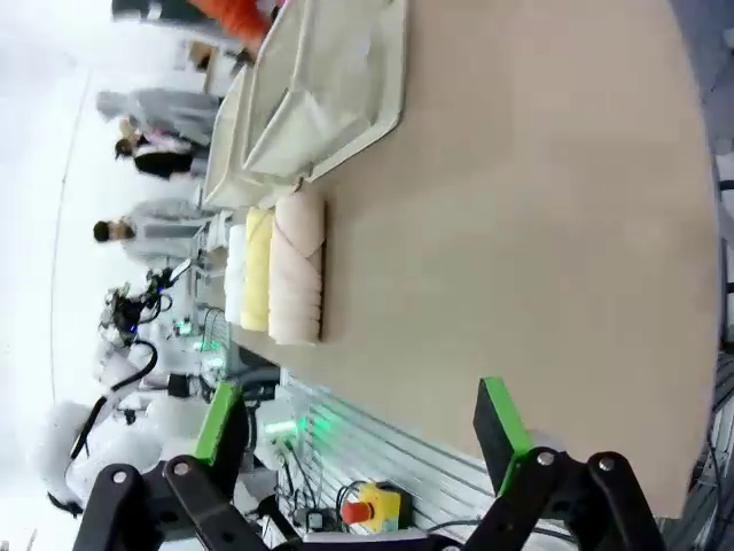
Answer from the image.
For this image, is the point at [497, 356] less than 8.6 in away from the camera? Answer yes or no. No
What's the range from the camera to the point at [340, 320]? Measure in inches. Approximately 21.2 in
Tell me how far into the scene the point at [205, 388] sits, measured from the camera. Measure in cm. Approximately 209.1 cm
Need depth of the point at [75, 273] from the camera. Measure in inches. Approximately 162.6 in
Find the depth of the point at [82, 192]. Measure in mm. Approximately 4187 mm
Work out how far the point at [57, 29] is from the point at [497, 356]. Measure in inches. Approximately 232.4 in
